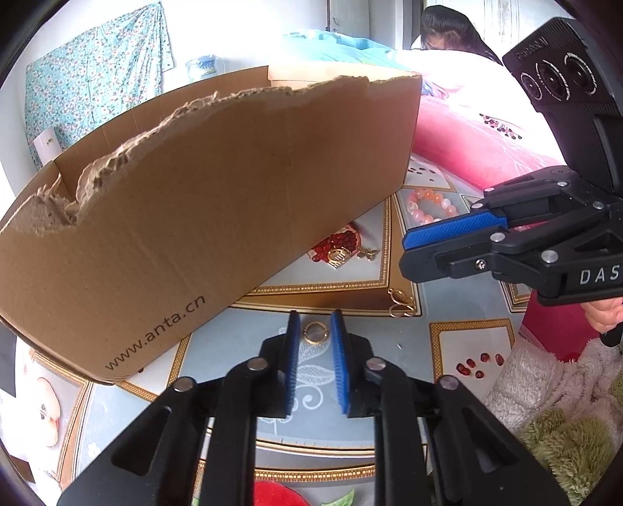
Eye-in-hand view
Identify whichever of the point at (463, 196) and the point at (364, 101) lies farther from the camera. point at (463, 196)
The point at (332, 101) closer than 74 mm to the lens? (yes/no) No
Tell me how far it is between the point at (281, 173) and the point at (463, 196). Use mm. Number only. 205
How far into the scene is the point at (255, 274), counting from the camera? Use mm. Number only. 141
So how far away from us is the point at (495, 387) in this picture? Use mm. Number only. 95
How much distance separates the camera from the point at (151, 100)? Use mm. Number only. 178
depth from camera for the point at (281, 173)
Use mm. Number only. 109
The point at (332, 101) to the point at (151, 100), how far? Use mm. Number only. 232
